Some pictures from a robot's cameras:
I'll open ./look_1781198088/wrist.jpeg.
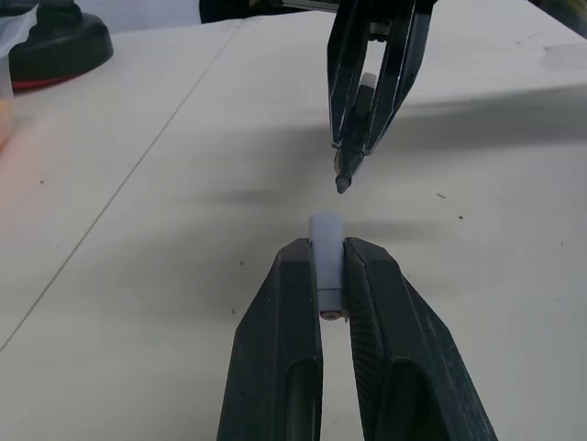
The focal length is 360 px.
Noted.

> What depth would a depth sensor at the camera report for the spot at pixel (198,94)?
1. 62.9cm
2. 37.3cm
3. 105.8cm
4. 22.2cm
2
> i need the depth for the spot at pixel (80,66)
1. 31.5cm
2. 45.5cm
2
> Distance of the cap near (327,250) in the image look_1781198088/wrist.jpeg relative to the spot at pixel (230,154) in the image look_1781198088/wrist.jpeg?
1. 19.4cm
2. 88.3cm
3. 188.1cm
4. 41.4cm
1
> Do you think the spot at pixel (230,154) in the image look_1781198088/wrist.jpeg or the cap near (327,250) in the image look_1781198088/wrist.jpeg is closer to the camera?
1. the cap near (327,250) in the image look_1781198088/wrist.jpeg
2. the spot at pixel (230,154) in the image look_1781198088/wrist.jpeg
1
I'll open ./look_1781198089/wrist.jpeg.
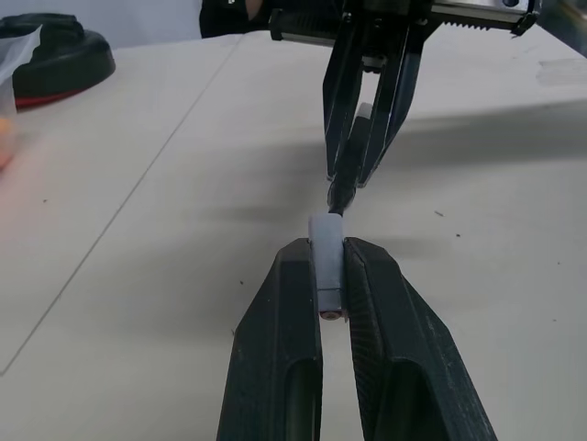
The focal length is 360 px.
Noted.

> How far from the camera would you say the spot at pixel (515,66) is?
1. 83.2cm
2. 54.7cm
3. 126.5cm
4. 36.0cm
4
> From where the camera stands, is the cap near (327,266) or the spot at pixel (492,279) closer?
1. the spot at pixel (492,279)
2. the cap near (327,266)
2
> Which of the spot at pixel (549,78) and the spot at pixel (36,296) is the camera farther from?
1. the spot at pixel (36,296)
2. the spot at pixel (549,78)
2
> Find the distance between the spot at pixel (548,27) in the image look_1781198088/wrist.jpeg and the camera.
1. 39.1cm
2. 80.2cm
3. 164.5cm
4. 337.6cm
1
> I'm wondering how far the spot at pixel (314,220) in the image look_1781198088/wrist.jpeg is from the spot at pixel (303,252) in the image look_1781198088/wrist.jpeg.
1.6cm.
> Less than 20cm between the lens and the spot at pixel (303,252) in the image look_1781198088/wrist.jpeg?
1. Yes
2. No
1
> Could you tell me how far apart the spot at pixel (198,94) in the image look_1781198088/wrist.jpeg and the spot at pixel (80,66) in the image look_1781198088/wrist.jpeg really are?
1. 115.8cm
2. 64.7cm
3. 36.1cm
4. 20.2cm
4
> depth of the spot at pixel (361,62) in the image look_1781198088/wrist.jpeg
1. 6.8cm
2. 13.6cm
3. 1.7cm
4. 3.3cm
2
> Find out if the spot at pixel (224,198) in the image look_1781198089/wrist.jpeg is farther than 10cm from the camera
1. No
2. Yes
2
